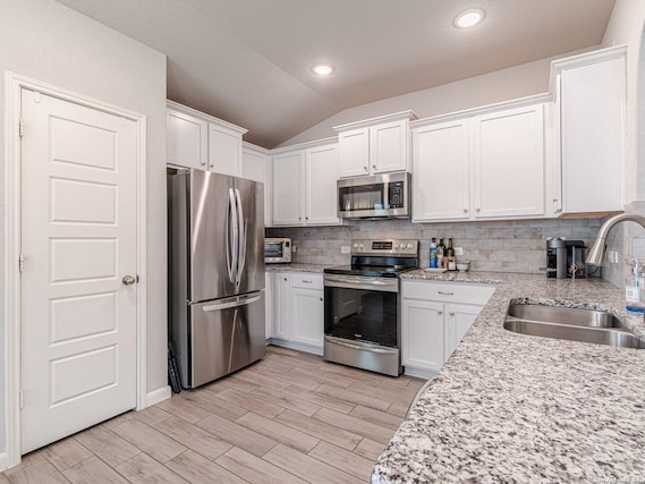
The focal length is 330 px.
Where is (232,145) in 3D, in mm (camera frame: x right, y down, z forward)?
(-912, -983, 3423)

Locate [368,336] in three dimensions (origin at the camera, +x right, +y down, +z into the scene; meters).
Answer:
(0.43, 0.87, 3.08)

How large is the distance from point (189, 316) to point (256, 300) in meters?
0.71

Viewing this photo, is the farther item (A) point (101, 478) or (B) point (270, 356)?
(B) point (270, 356)

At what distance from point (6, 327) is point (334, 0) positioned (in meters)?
2.77

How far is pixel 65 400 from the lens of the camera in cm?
209

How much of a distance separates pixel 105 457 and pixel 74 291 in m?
0.99

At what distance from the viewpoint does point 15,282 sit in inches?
73.7

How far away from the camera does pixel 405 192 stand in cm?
317

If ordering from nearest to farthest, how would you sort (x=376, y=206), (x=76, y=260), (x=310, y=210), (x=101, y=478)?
(x=101, y=478)
(x=76, y=260)
(x=376, y=206)
(x=310, y=210)

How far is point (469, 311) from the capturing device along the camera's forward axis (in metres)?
2.66

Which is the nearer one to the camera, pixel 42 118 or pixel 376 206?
pixel 42 118

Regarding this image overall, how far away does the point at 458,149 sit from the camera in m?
3.00

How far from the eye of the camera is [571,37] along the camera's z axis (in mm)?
2587

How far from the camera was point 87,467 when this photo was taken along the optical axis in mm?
1839

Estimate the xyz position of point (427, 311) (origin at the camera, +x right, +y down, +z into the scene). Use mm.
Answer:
(909, 596, 2859)

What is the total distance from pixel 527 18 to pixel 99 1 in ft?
9.41

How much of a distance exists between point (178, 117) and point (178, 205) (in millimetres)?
811

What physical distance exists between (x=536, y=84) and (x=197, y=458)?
152 inches

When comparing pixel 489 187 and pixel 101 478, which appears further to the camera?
pixel 489 187

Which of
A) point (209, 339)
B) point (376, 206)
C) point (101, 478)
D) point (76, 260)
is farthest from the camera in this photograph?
point (376, 206)

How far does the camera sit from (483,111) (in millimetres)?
2863

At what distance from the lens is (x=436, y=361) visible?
2.83 m
